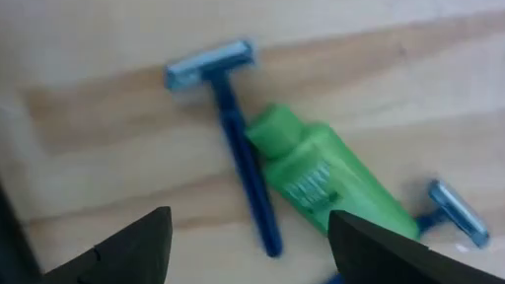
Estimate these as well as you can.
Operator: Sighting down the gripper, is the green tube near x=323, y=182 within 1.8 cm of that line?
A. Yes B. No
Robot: B
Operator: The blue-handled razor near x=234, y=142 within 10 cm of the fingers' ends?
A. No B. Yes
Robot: B
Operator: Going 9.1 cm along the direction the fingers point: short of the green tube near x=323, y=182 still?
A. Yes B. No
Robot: B
